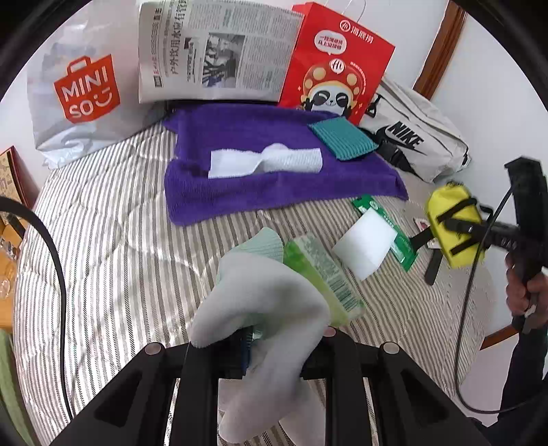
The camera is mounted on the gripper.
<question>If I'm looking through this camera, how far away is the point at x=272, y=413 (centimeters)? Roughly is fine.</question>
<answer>7 centimeters.</answer>
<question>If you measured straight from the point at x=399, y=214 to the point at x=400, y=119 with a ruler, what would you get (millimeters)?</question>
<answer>282 millimeters.</answer>
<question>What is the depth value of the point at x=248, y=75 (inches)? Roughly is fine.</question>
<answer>11 inches.</answer>
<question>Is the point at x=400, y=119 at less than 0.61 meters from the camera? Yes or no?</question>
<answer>Yes.</answer>
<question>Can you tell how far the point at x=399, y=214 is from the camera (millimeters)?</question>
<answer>306 millimeters.</answer>
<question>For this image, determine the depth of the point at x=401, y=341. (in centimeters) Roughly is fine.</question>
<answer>18 centimeters.</answer>
